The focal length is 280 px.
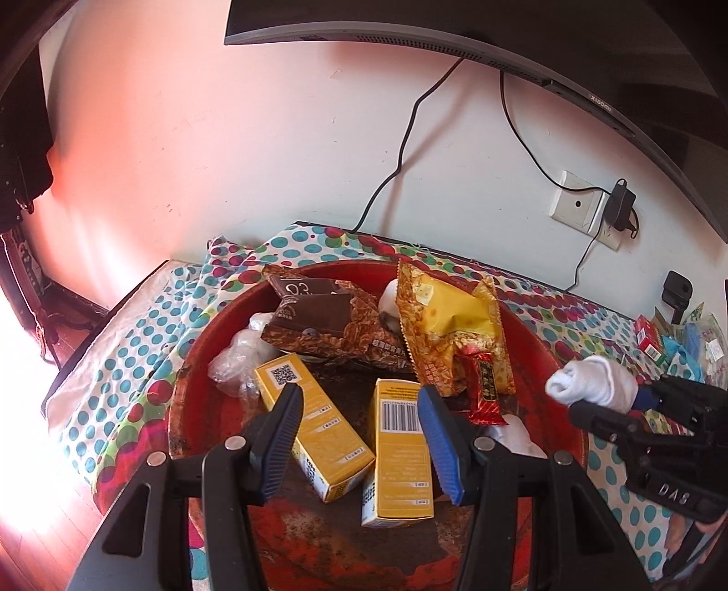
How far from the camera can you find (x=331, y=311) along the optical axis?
0.191m

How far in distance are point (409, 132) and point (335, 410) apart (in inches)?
14.64

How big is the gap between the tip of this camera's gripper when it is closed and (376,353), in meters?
0.067

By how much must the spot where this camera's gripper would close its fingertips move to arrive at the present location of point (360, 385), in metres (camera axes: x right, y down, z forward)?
(0.001, 0.026, 0.097)

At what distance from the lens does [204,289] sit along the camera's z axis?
1.245ft

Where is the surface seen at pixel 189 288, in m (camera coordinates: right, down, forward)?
(-0.297, -0.043, 0.425)

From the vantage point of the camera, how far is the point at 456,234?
426mm

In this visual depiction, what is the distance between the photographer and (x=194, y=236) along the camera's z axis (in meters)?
0.530

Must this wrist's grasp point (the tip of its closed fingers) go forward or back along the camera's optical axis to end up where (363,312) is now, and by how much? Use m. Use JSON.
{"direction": "forward", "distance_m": 0.069}

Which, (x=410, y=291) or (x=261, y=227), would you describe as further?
(x=261, y=227)

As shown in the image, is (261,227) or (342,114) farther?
(261,227)

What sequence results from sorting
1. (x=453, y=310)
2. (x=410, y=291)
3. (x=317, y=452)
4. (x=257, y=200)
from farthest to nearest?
(x=257, y=200) > (x=410, y=291) > (x=453, y=310) > (x=317, y=452)

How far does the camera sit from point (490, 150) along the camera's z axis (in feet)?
1.073

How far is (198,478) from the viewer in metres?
0.061

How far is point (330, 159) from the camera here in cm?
39.0

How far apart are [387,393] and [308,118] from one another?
408mm

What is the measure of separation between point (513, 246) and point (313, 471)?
445 mm

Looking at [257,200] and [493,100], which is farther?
[257,200]

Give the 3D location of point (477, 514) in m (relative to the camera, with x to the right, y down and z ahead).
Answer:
(0.027, 0.047, 0.048)

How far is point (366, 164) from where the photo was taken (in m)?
0.385

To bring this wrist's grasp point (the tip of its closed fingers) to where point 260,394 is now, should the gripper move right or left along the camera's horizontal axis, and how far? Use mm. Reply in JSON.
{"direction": "left", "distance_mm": 68}

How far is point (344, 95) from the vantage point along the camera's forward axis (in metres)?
0.320

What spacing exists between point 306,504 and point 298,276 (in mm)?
184

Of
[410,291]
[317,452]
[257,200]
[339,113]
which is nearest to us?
[317,452]

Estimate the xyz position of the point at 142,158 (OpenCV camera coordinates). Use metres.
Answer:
(-0.498, -0.354, 0.420)

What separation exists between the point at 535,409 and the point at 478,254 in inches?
11.41

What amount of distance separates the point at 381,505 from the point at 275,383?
9.3cm
